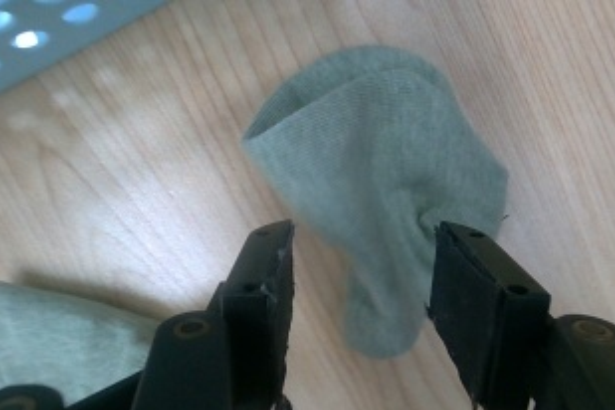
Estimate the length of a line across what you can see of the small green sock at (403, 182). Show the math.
Physical size ≈ 6.2 cm
Endpoints: (315, 229), (480, 142)
Size in pixels = √((480 - 315)² + (229 - 142)²) = 187 px
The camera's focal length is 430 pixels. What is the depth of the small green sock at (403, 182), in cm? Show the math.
Distance from the camera = focal length × physical size / size in pixels = 430 × 6.2 / 187 = 14.3 cm
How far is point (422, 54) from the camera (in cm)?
14.5
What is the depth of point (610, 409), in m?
0.052
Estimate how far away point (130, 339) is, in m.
0.132
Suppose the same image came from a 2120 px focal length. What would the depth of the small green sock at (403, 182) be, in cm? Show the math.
Distance from the camera = focal length × physical size / size in pixels = 2120 × 6.2 / 187 = 70.3 cm
